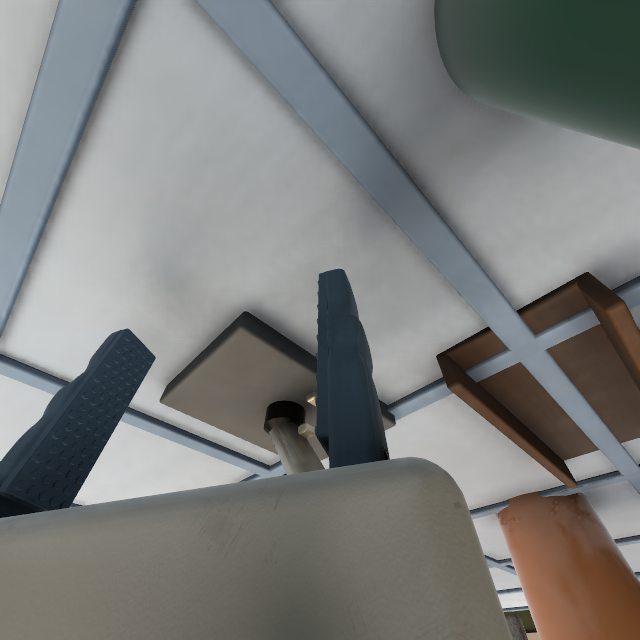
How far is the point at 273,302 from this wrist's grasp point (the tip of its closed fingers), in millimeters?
46

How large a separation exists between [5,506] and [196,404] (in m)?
0.121

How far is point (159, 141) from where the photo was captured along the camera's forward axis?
0.122m

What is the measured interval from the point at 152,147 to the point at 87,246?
65 millimetres

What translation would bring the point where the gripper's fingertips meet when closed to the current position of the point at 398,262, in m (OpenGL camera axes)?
(0.038, 0.017, -0.019)

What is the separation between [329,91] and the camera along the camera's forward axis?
0.106 m

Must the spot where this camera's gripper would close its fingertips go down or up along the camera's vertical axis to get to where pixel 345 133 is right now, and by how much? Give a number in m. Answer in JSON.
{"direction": "up", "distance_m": 0.058}

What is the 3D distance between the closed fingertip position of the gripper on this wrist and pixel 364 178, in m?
0.050

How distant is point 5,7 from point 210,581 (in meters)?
0.170

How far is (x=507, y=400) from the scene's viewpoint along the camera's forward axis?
8.76 inches

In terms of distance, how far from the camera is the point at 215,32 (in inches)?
3.99

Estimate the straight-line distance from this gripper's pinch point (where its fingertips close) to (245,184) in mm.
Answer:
58

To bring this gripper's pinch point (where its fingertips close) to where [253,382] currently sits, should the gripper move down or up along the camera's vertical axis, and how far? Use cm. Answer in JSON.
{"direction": "down", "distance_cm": 5.2}

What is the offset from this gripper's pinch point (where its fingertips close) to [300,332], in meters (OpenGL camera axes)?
(-0.014, -0.019, -0.051)

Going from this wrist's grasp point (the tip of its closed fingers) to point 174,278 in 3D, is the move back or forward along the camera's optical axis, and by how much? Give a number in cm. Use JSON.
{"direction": "forward", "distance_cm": 2.7}

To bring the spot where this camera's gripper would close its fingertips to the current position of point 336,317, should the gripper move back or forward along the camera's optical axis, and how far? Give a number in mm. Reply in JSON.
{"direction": "back", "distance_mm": 35}

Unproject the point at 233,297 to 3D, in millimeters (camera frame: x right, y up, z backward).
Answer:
(-48, 13, -171)

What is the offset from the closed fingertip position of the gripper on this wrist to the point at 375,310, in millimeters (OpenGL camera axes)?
(30, -6, -39)

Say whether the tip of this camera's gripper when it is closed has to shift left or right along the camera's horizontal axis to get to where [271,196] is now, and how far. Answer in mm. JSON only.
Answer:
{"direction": "left", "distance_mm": 23}

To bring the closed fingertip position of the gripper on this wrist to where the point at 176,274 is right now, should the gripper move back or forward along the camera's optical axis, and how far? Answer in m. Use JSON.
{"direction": "forward", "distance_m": 0.025}
